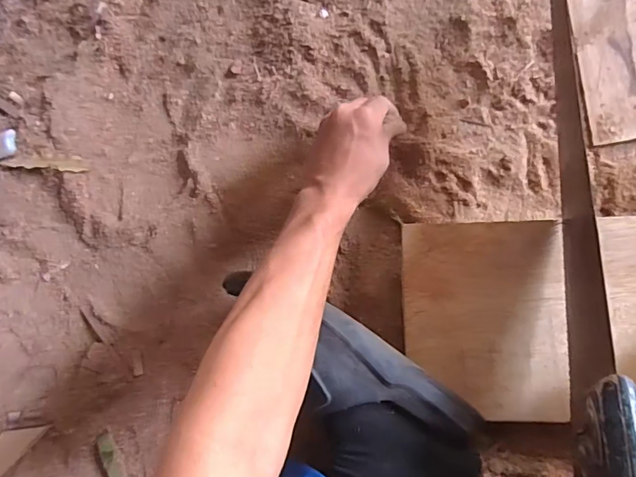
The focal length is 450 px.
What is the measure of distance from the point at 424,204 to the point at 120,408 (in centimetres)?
40.4

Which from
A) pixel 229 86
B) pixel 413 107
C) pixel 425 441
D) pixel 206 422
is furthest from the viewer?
pixel 229 86

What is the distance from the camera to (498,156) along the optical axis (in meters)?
0.489

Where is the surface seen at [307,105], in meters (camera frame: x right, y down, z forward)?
(-0.011, -0.151, 0.533)

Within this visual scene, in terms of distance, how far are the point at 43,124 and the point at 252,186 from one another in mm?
276

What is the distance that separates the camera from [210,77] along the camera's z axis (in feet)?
1.870

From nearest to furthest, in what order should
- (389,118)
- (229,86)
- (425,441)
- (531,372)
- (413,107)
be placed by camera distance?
(425,441) < (531,372) < (389,118) < (413,107) < (229,86)

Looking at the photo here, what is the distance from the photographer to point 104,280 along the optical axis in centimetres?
54.2

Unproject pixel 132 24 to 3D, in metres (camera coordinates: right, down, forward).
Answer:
(-0.233, -0.267, 0.598)

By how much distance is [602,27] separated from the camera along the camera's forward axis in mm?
496

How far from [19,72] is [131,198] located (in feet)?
0.781

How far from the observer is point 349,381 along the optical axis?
0.360 metres

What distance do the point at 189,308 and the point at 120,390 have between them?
0.115 m

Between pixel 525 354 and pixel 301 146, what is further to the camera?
pixel 301 146

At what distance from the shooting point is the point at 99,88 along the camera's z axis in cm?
59.0

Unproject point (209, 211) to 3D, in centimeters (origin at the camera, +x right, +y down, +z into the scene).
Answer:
(-12.5, -3.0, 52.9)

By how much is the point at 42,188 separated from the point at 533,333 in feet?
1.919

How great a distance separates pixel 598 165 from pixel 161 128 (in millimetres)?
504

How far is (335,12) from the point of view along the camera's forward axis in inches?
21.55

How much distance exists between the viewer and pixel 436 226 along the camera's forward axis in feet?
1.421

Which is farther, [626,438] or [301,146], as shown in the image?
[301,146]

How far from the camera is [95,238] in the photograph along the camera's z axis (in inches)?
21.78

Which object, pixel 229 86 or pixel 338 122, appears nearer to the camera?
pixel 338 122
